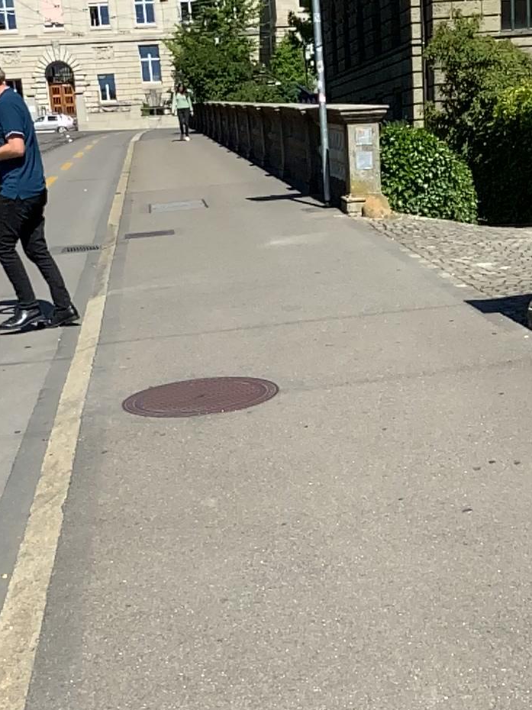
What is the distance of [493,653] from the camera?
2878mm

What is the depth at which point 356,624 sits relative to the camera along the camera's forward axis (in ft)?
10.2

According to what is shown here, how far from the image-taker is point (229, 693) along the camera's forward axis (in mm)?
2820

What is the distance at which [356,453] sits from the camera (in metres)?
4.47

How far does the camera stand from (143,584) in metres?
3.52

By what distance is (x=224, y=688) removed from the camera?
9.35 ft

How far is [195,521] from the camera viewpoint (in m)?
3.97

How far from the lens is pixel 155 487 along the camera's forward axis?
433 cm
